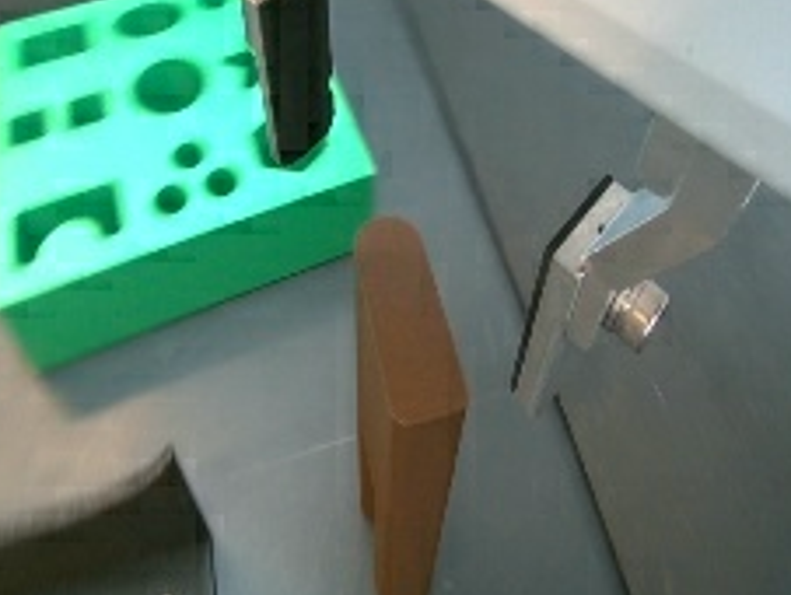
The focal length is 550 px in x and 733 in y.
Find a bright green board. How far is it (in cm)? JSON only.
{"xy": [134, 187], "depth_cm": 34.1}
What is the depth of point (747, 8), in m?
0.061
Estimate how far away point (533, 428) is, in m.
0.326
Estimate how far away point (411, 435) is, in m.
0.158
